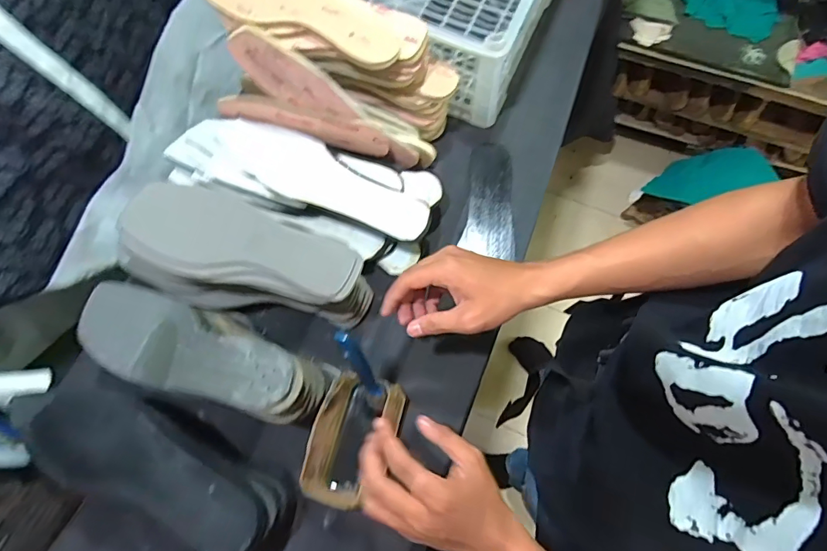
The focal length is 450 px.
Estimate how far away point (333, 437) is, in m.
0.462
